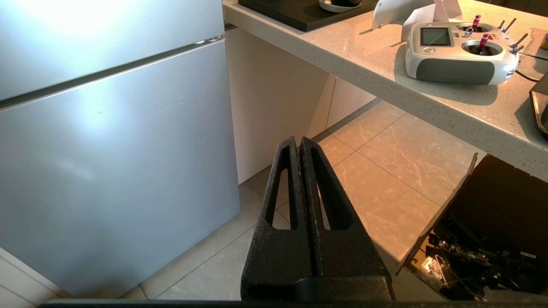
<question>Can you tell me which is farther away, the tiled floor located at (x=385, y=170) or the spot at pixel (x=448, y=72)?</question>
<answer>The tiled floor located at (x=385, y=170).</answer>
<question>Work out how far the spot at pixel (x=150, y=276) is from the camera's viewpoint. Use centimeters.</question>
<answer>The spot at pixel (x=150, y=276) sits about 103.8 cm away.</answer>
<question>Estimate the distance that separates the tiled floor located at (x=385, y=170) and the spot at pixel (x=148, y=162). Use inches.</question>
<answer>Around 45.9 in, point to point.</answer>
